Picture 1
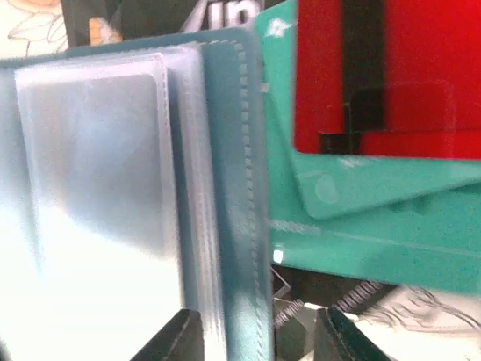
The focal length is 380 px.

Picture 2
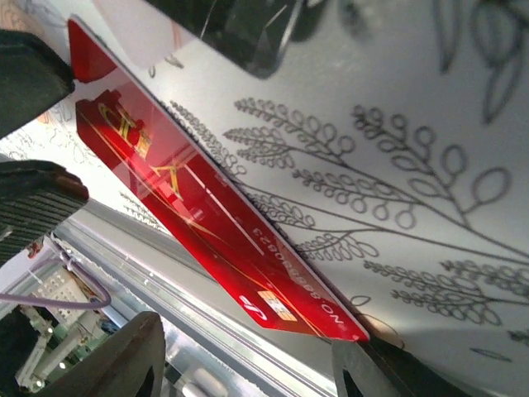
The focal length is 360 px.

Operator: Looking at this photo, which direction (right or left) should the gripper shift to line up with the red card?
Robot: left
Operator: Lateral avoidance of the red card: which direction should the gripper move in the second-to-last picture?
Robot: left
